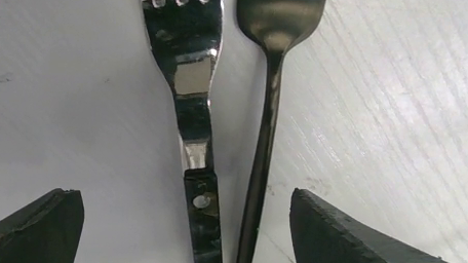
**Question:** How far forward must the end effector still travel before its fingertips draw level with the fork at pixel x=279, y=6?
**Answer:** The fingertips would draw level with the fork at pixel x=279, y=6 after a forward move of 1.4 inches.

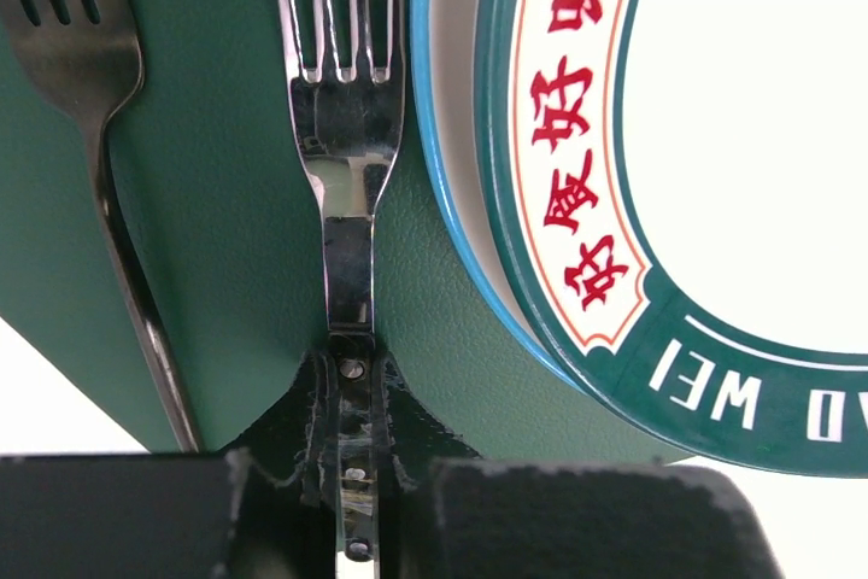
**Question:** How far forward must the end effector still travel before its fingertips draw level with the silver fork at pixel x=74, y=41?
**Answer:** The fingertips would draw level with the silver fork at pixel x=74, y=41 after a forward move of 1.0 inches.

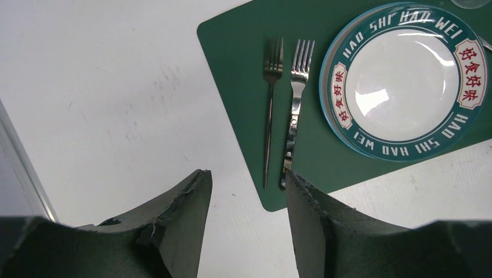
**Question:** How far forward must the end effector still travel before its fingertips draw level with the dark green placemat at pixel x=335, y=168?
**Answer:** The fingertips would draw level with the dark green placemat at pixel x=335, y=168 after a forward move of 5.1 inches.

